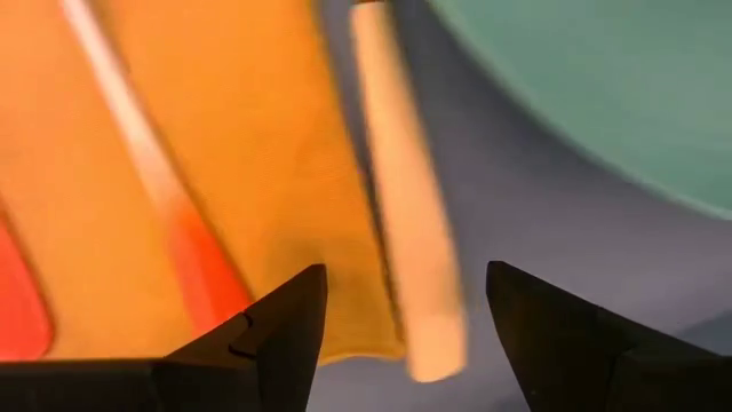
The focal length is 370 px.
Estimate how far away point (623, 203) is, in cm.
11.7
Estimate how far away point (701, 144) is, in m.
0.108
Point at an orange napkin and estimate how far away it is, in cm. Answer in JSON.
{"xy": [229, 149], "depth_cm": 11.0}
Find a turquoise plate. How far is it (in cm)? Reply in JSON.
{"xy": [595, 79], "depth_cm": 10.7}
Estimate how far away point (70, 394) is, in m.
0.037
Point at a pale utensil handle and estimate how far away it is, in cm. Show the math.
Position in the image: (403, 229)
Endpoints: (376, 196), (438, 184)
Apparent span = √((438 - 376)² + (196 - 184)²) = 63 px
Real span ≈ 2.0 cm
Depth = focal length · real span / apparent span = 370 · 2.0 / 63 = 11.7 cm
